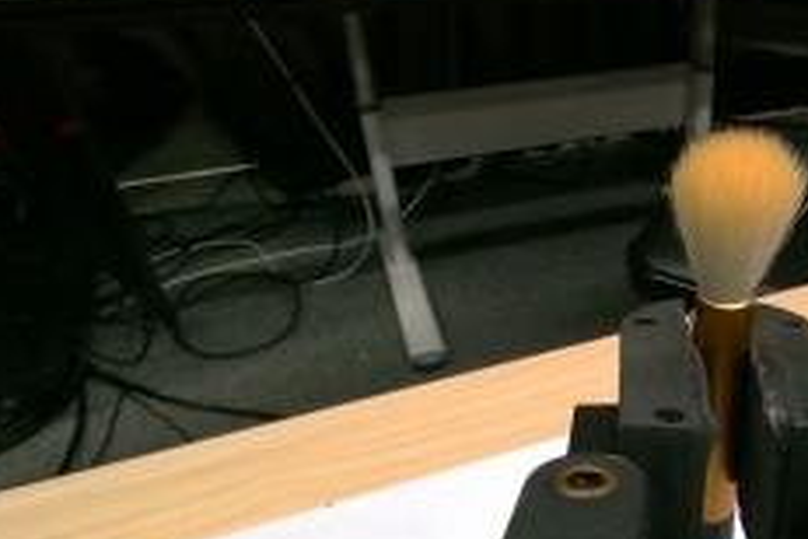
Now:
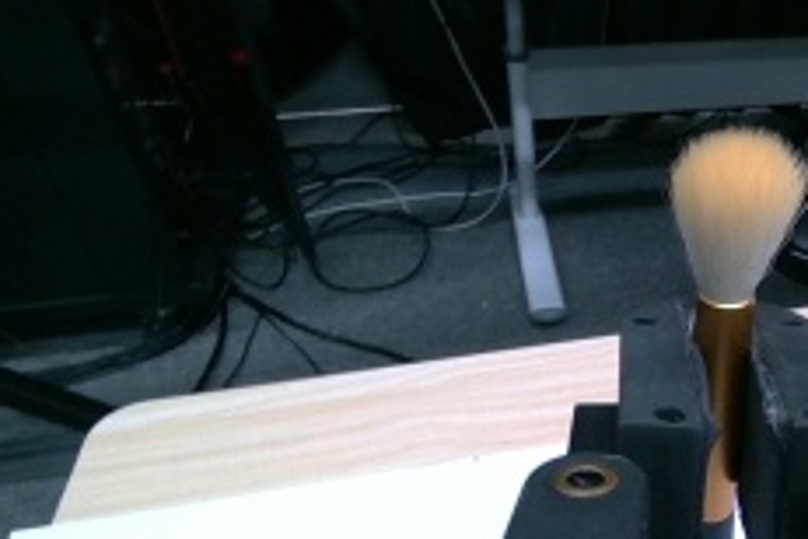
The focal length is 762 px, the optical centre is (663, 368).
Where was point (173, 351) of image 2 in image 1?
[25, 442]
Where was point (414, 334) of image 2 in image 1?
[292, 393]
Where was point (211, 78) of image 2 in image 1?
[40, 153]
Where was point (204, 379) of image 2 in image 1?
[65, 467]
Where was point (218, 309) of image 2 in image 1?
[74, 392]
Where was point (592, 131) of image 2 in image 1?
[457, 172]
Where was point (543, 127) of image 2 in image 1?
[404, 174]
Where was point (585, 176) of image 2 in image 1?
[454, 218]
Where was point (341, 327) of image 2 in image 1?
[212, 395]
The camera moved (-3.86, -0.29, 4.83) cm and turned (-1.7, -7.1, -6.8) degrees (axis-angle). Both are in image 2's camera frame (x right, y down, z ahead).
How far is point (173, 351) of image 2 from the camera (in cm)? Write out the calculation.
Match in image 1: (25, 442)
Lens distortion: too large to triangulate
Depth by eye: about 141.8 cm
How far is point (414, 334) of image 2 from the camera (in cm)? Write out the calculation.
Match in image 1: (292, 393)
Lens distortion: small
Without the rotation = (292, 393) rotated by (1.7, 7.1, 6.8) degrees = (403, 333)
Shift in x = 403 - 414 = -11 px
Pixels from centre = 403 - 663 = -260 px
Depth = (focal length * move right - pixels from centre * move ahead) / shift = (762 * (-3.86) - (-260) * 4.83) / (-11) = (-2941.32 - (-1255.8)) / (-11) = -1685.52 / (-11) = 153.2 cm
